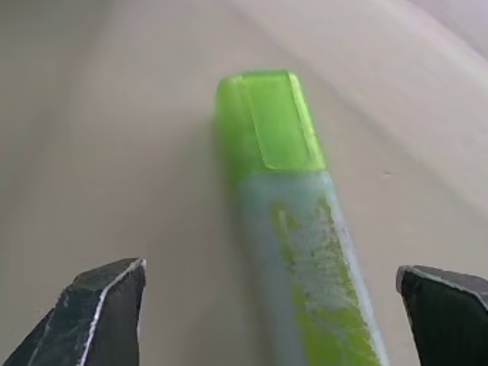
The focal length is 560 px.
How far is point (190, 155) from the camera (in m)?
0.150
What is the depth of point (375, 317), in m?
0.137
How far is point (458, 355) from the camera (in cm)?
8.0
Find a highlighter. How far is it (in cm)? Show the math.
Pixel: (315, 302)
Endpoints: (261, 302), (361, 279)
Size in the image = √((361 − 261)² + (302 − 279)²) = 103 px
True size ≈ 2.3 cm
Distance = focal length × true size ÷ size in the image = 560 × 2.3 ÷ 103 = 12.5 cm
